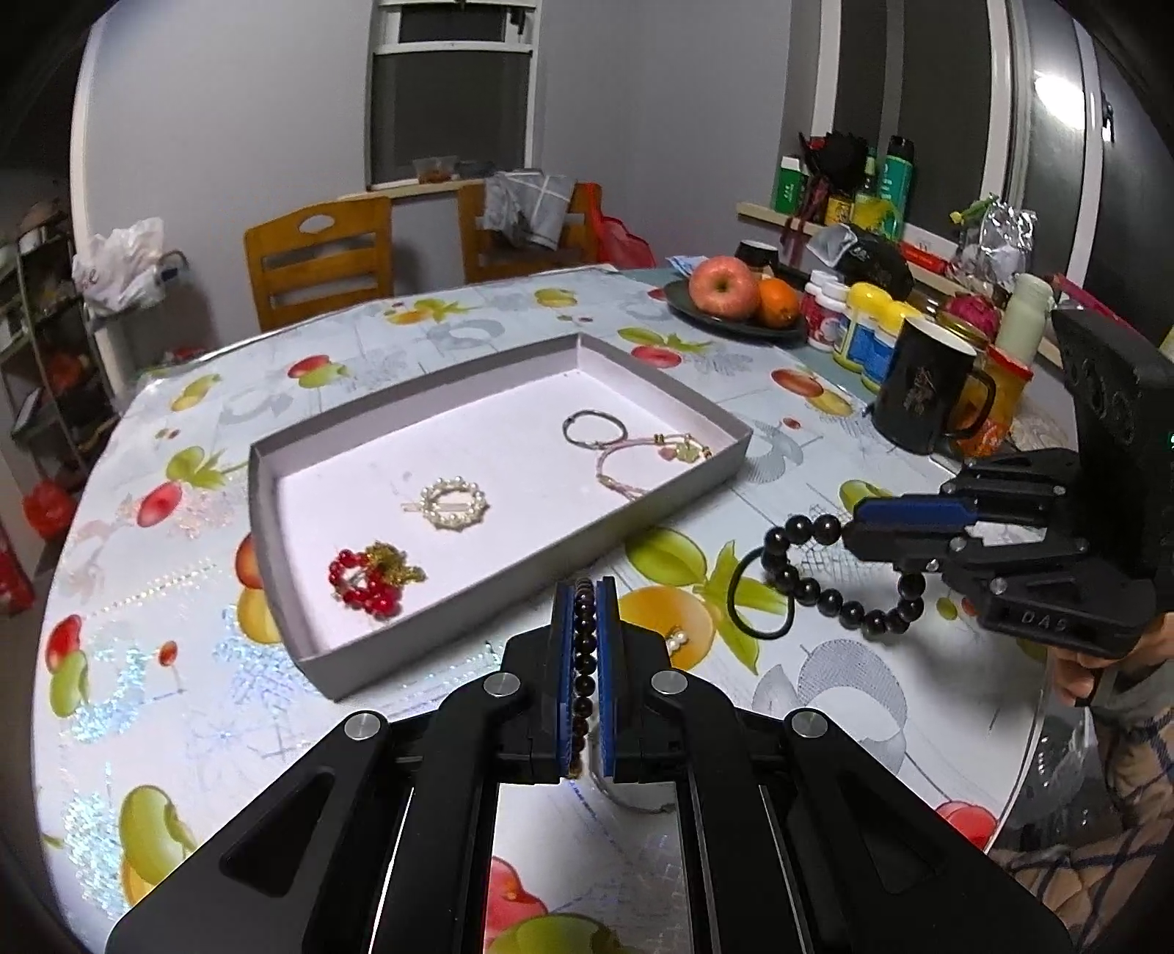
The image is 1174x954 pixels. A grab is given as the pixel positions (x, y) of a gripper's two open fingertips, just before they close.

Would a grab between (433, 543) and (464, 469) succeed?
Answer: No

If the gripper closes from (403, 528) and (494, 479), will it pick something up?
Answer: Yes

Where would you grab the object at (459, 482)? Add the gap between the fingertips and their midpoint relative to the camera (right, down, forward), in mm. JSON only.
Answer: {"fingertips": [[405, 532], [493, 479]], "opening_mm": 68, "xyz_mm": [-83, 12, 266]}

